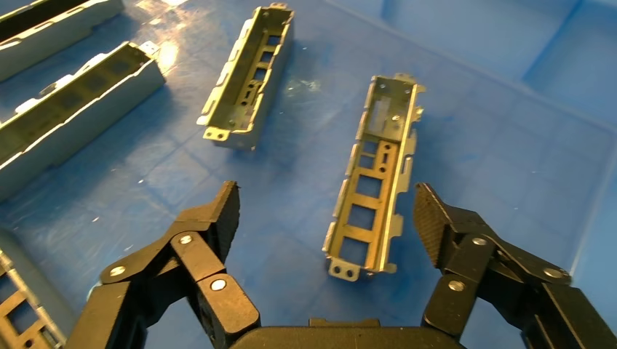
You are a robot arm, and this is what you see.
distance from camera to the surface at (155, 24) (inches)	13
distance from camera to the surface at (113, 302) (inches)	3
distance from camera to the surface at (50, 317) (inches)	7
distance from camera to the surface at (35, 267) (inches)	8
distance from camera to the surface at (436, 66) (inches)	12
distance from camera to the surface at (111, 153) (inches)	10
